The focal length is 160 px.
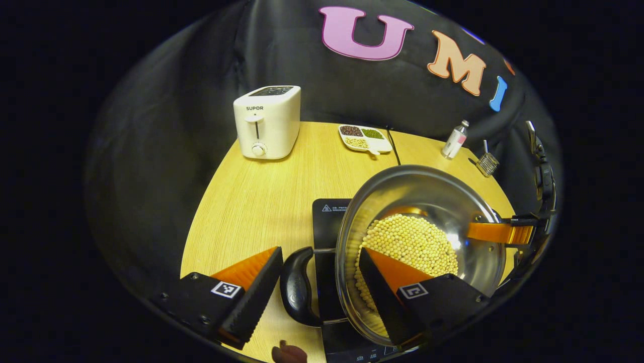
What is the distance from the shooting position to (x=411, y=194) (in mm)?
203

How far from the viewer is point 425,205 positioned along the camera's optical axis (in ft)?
0.69

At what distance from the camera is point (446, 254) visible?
0.16 m

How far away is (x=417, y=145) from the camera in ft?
1.71

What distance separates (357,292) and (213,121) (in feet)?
2.02

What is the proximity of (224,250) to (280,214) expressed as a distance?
0.12m

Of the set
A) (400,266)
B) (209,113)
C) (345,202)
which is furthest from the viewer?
(209,113)

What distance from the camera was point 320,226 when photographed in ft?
0.70

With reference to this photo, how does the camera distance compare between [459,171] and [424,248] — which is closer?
[424,248]

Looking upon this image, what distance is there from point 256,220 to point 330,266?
156 millimetres

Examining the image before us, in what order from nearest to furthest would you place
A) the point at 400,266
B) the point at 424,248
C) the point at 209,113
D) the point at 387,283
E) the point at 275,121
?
the point at 387,283 < the point at 400,266 < the point at 424,248 < the point at 275,121 < the point at 209,113

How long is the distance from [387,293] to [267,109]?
0.35 meters

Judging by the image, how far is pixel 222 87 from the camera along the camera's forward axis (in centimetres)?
37.5

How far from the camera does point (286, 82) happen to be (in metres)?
0.46

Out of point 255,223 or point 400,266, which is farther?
point 255,223

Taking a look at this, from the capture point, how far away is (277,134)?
31.9 cm

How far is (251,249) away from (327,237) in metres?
0.12

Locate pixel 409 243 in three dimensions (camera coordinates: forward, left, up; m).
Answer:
(0.177, -0.114, -0.084)

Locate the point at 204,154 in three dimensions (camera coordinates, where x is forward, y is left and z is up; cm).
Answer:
(41.2, 38.2, 11.9)

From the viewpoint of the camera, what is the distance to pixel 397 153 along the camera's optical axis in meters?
0.46

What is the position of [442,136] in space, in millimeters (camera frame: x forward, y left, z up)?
(577, -573, 271)

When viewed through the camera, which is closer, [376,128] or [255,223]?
[255,223]

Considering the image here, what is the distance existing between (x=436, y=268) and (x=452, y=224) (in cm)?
9.0
